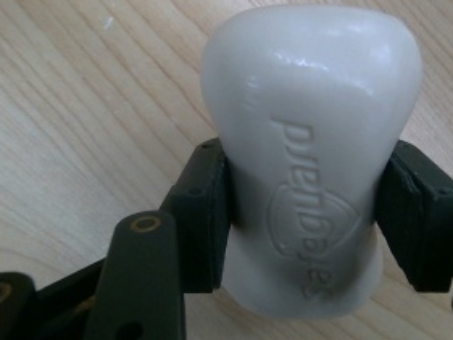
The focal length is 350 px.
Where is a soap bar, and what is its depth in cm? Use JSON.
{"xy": [308, 147], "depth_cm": 7.8}
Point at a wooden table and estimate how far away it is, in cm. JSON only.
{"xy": [37, 99], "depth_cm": 12.4}
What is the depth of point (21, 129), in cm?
12.5
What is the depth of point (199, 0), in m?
0.123
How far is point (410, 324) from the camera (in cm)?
13.2
